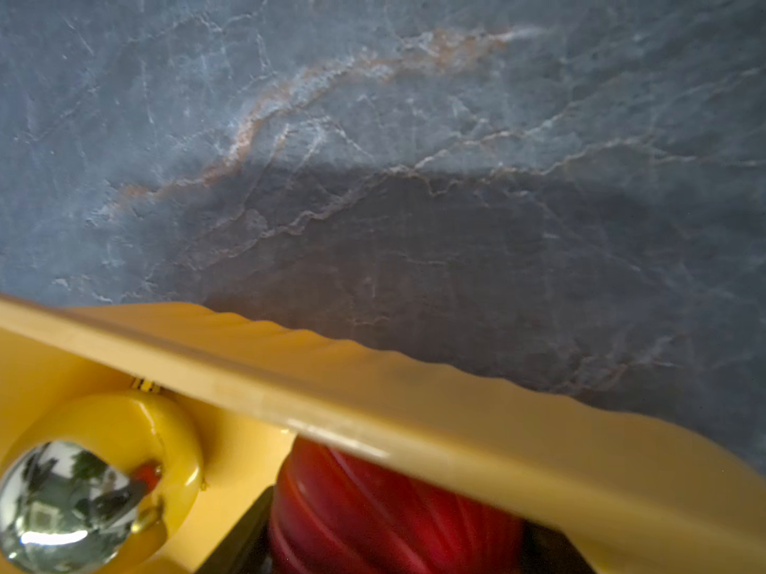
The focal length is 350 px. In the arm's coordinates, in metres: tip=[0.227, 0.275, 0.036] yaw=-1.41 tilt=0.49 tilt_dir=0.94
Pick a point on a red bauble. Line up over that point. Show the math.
Red bauble: pixel (394, 556)
Going straight down, the gripper lands at: (393, 509)
Error right in the image ≈ 0.011 m
Error up in the image ≈ 0.013 m, after correcting for the viewing angle (in raw pixels, the point is below the landing spot)
Image right, in the arm's axes = (cos(yaw), sin(yaw)) = (cos(-1.41), sin(-1.41)) = (0.160, -0.987)
Image up, in the arm's axes = (-sin(yaw), cos(yaw)) = (0.987, 0.160)
Move = error right * image right + error up * image up = 0.011 * (0.160, -0.987) + 0.013 * (0.987, 0.160) = (0.015, -0.009) m
Target = tip + move = (0.227, 0.275) + (0.015, -0.009) = (0.242, 0.266) m
Distance to move = sqrt(0.015^2 + (-0.009)^2) = 0.017 m
Lined up already (within 0.02 m)? 0.017 < 0.02, so yes
